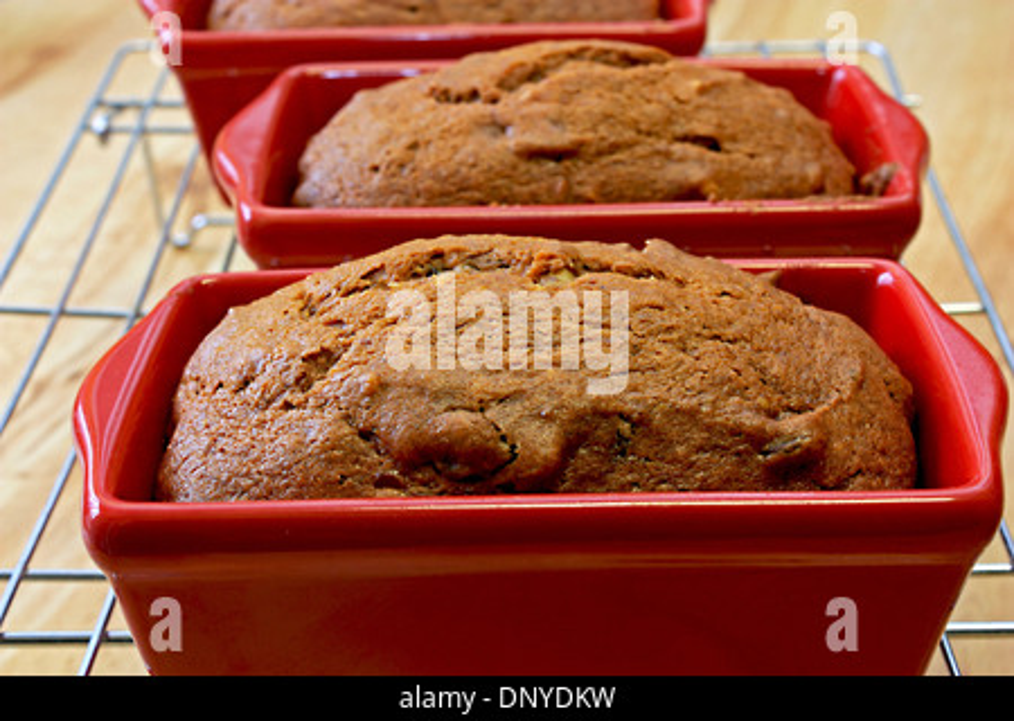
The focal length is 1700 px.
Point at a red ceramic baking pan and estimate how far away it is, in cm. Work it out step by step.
Pixel: (548, 544)
Edge pixels: (89, 544), (994, 523)
Apparent size = sqrt((994 - 89)^2 + (544 - 523)^2) = 905 px
True size: about 15.4 cm
Distance from the camera = focal length * true size / apparent size = 1700 * 15.4 / 905 = 28.9 cm
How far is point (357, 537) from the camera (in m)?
0.280
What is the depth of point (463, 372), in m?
0.305
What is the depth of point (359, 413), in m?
0.304
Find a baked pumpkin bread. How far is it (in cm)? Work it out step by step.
Pixel: (537, 379)
Edge pixels: (179, 386), (902, 379)
Apparent size = sqrt((902 - 179)^2 + (386 - 379)^2) = 723 px
True size: about 13.1 cm
Distance from the camera = focal length * true size / apparent size = 1700 * 13.1 / 723 = 30.8 cm
